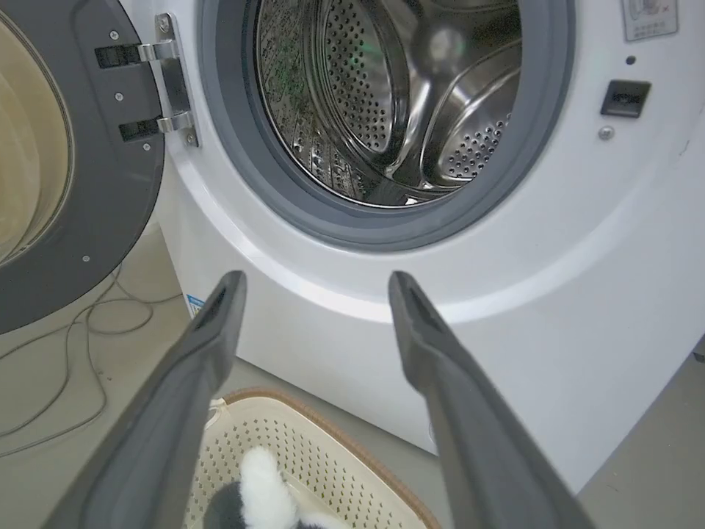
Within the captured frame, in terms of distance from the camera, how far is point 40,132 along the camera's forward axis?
29.3 cm

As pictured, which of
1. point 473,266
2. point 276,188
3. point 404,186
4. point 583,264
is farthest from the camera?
point 404,186

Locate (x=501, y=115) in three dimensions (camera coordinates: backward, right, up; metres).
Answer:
(-0.611, 0.239, 0.241)

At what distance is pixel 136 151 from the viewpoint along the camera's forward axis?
0.372m

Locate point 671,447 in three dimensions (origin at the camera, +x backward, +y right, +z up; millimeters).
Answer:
(-556, 458, -264)

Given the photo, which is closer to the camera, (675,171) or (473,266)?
(675,171)

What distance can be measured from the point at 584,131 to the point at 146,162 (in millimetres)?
409

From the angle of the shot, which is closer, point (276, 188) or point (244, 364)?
point (276, 188)

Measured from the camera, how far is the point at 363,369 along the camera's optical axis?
0.473 meters

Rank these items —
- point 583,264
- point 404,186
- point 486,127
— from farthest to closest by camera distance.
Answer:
1. point 404,186
2. point 486,127
3. point 583,264

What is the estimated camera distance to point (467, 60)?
58.9 centimetres

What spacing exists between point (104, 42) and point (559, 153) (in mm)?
406

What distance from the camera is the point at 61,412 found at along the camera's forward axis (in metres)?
0.561

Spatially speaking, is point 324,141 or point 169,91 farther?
point 324,141

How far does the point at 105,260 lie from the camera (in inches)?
15.87

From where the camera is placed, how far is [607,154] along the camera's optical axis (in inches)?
10.22

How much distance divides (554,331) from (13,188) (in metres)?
0.481

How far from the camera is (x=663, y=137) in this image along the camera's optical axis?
9.36 inches

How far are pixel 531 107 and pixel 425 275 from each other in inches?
6.75

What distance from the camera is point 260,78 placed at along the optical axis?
0.414 metres

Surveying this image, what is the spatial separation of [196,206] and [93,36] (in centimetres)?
20.8

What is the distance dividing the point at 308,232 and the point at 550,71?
0.262m

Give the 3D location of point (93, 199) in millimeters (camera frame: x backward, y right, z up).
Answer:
(-362, -281, 71)
